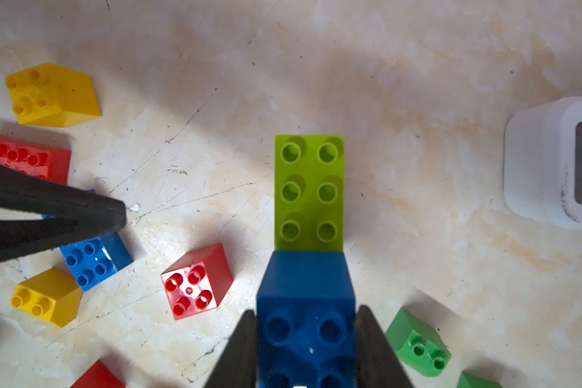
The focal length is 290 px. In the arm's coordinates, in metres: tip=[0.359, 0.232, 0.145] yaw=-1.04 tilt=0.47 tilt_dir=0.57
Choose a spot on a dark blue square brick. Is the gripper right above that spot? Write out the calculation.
Dark blue square brick: at (306, 323)
Going straight down, the gripper lands at: (299, 331)
Offset right in the image ≈ 0.002 m
Offset up in the image ≈ 0.006 m
Image right, in the arm's axes = (cos(yaw), sin(yaw)) = (cos(-1.04), sin(-1.04)) = (0.506, -0.862)
Image up, in the arm's axes = (-sin(yaw), cos(yaw)) = (0.862, 0.506)
Move = offset right · image right + offset up · image up = 0.002 · (0.506, -0.862) + 0.006 · (0.862, 0.506) = (0.006, 0.001) m
New position = tip + move = (0.359, 0.232) + (0.006, 0.001) = (0.365, 0.233) m
Distance to move = √(0.006² + 0.001²) = 0.006 m
Lined up (within 0.02 m)? 0.006 < 0.02, so yes
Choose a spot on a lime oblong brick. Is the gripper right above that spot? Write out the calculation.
Lime oblong brick: at (309, 193)
Going straight down, the gripper lands at: (299, 331)
Offset right in the image ≈ 0.004 m
Offset up in the image ≈ 0.039 m
Image right, in the arm's axes = (cos(yaw), sin(yaw)) = (cos(-1.04), sin(-1.04)) = (0.506, -0.862)
Image up, in the arm's axes = (-sin(yaw), cos(yaw)) = (0.862, 0.506)
Move = offset right · image right + offset up · image up = 0.004 · (0.506, -0.862) + 0.039 · (0.862, 0.506) = (0.036, 0.016) m
New position = tip + move = (0.359, 0.232) + (0.036, 0.016) = (0.395, 0.248) m
Distance to move = √(0.036² + 0.016²) = 0.039 m
Lined up (within 0.02 m)? 0.039 ≥ 0.02, so no
